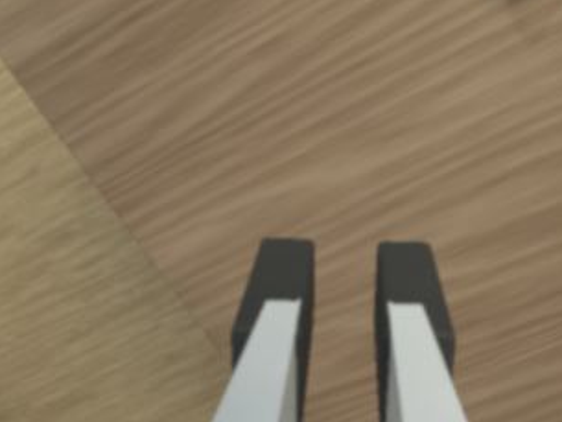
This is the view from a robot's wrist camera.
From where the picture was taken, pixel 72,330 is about 1.32m away.
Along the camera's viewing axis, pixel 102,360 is 1.35m out.
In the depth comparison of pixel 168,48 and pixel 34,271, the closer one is pixel 168,48.
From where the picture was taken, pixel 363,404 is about 0.35m away.
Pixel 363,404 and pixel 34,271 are 1.07m apart.
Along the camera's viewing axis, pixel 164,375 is 1.34m out.
